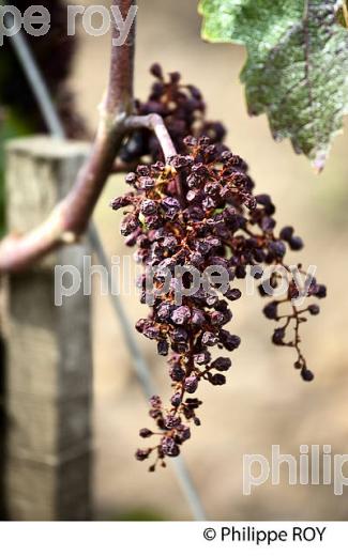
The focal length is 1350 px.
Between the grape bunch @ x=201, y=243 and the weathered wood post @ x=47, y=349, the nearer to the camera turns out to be the grape bunch.
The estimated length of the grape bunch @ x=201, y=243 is 158 mm.
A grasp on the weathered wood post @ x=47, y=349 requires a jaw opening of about 63 mm.
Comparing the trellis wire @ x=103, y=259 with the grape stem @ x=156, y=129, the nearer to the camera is the grape stem.
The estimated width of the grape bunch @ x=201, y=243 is 72 mm.
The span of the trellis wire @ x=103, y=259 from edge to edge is 3 mm.
